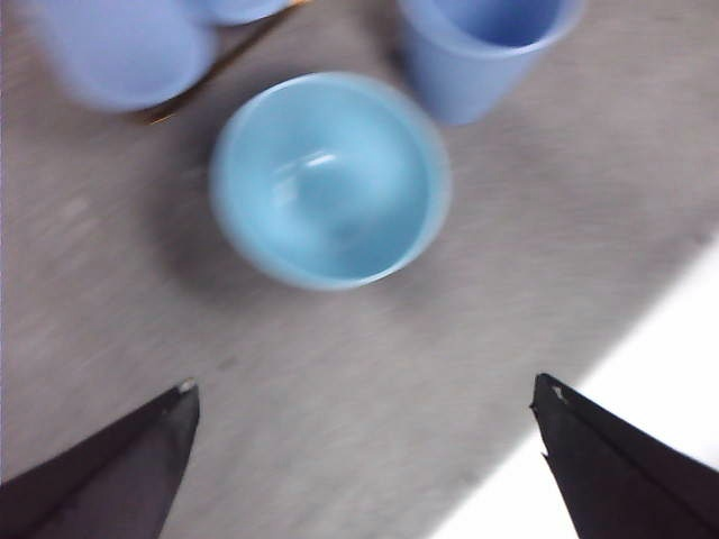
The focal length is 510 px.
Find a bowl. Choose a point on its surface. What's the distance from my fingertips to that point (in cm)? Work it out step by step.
Where the fingertips would meet: pixel (372, 392), depth ~ 12.3 cm
Bowl: pixel (327, 181), depth ~ 31.8 cm
Ahead = object depth - fingertip depth = 31.8 - 12.3 = 19.5 cm
Right of the fingertips ~ -2.6 cm
Down from the fingertips ~ -8.5 cm
Total distance = sqrt(ahead**2 + right**2 + down**2) = sqrt(19.5**2 + (-2.6)**2 + (-8.5)**2) = 21.4 cm
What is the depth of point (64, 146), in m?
0.329
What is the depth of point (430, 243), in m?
0.327
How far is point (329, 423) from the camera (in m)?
0.307
